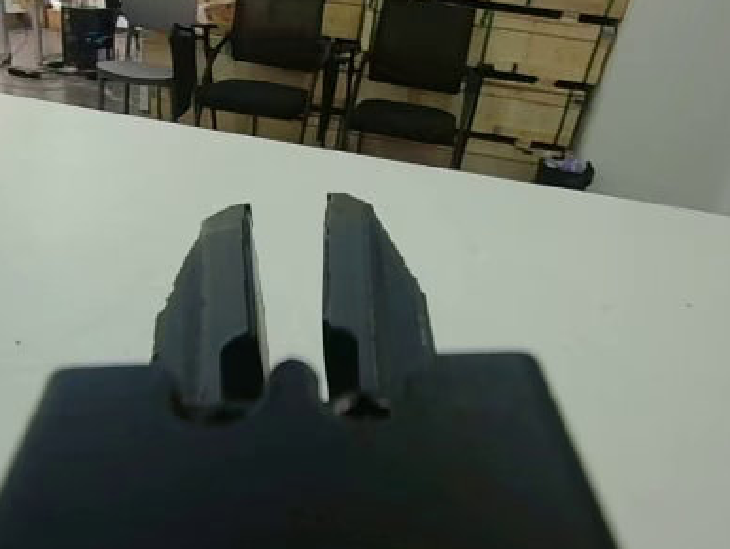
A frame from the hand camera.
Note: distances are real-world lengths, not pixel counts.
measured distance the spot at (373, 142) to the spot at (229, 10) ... 0.88m
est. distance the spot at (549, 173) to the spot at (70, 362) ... 2.30m
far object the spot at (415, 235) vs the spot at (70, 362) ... the spot at (415, 235)
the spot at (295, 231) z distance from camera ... 0.42m
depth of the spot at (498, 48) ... 2.39m
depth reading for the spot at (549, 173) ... 2.33m
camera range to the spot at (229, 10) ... 2.39m
